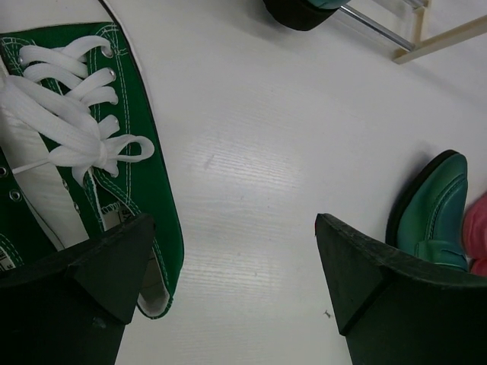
(1) For the next grasp on the chrome rod @ column 358, row 15, shift left or shift right?
Solution: Right, I think.
(2) In this image, how far are the gripper's fingertips from the green canvas sneaker @ column 80, row 144, in mm?
Solution: 88 mm.
(3) The chrome rod @ column 358, row 15: how far in front of the fingers, along the direction the hand points, in mm?
Solution: Looks like 270 mm.
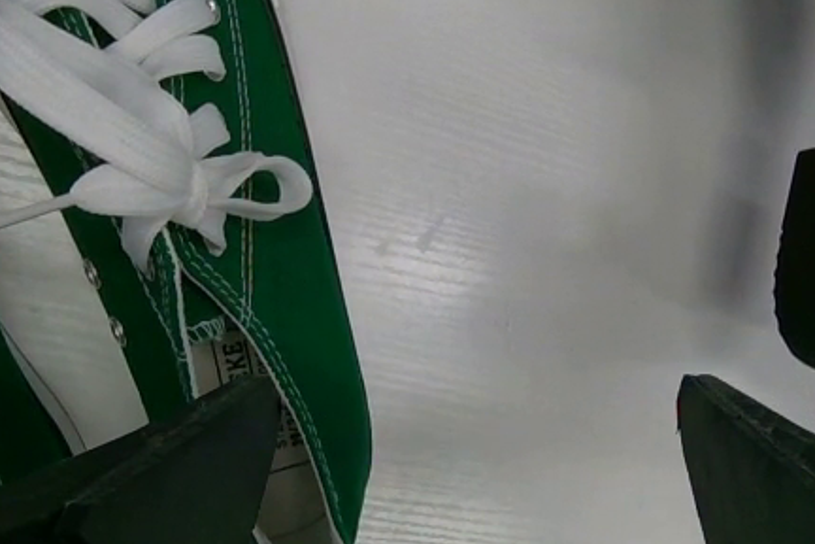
(4) For the next grasp on the green canvas sneaker @ column 108, row 101, shift left or shift right?
Solution: Left, I think.
(5) The green canvas sneaker @ column 108, row 101: how far in front of the fingers, along the direction the hand points, in mm?
Solution: Looks like 46 mm.
